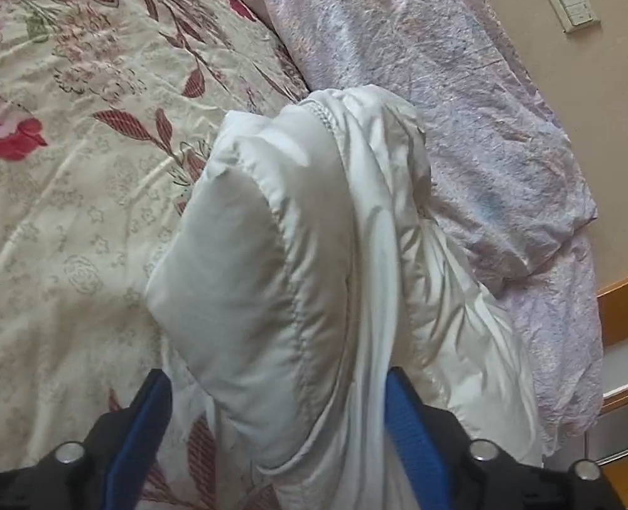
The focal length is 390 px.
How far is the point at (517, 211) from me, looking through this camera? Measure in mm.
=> 494 millimeters
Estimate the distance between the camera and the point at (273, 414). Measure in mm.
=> 97 millimeters
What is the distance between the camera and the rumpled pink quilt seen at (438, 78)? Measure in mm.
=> 456 millimeters
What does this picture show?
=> It shows a gripper reaching towards a crumpled, shiny white padded item on top of patterned bedding.
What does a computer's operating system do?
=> It manages the computer's hardware and lets other programs run on it.
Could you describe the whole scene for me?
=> A puffy white quilted item lies bunched up on a bed, between a cream floral fabric and a rumpled pale lilac one. Two dark gripper fingers with blue inner pads reach in from the bottom edge. A beige wall and some orange-brown wood show along the right side.
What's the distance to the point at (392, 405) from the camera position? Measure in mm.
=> 100 millimeters
